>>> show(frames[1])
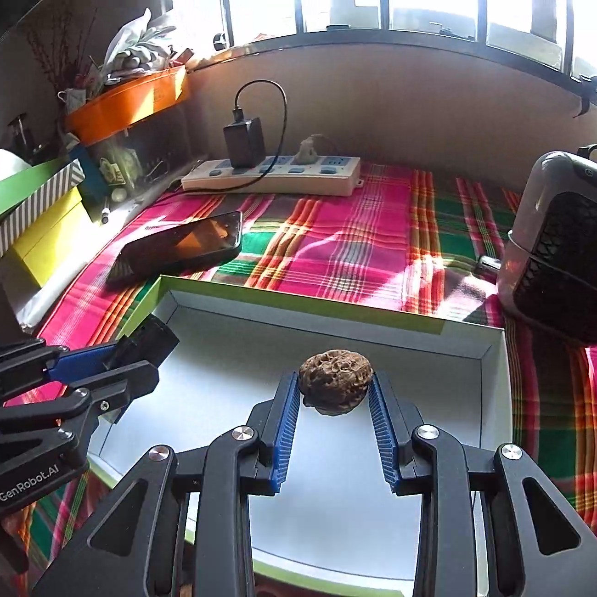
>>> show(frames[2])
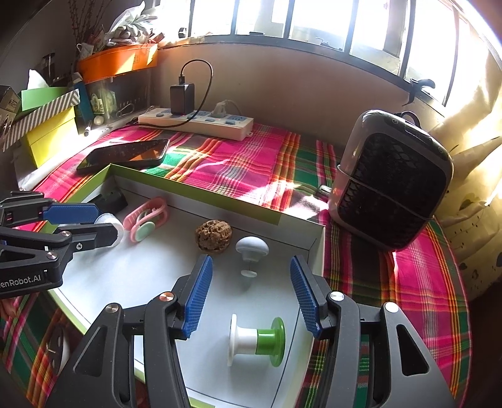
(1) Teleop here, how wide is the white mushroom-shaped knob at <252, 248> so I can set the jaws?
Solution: The white mushroom-shaped knob at <252, 248>: about 2.0 centimetres.
